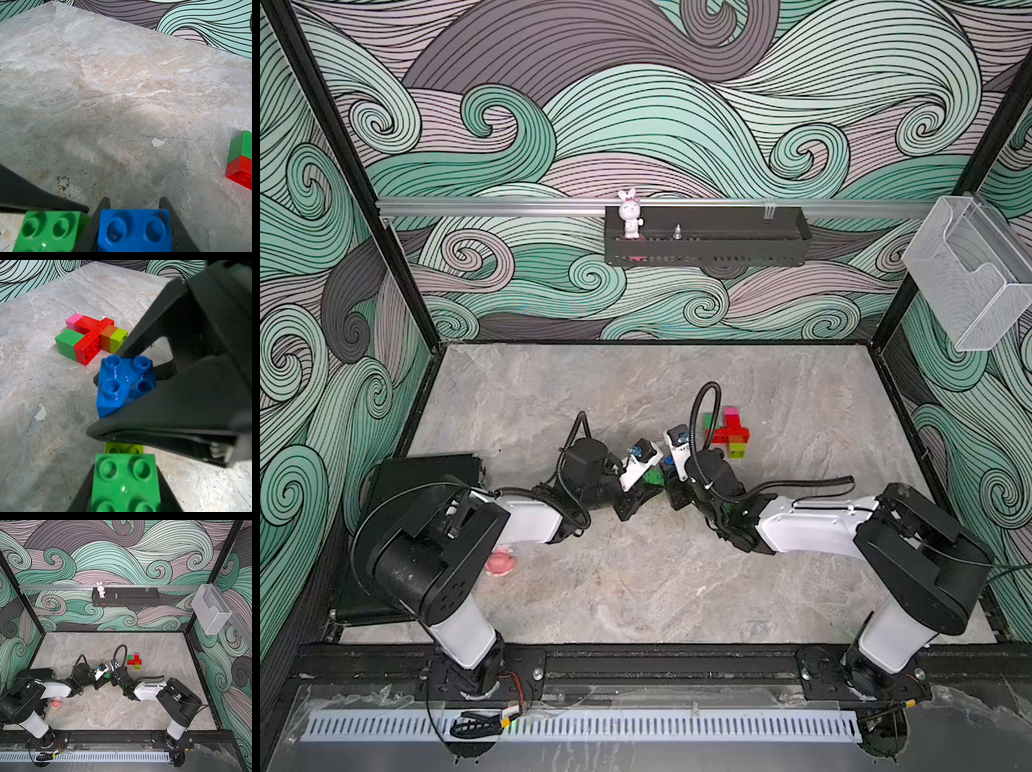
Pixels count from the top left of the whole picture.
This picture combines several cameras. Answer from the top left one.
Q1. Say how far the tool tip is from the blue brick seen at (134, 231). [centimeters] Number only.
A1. 3.9

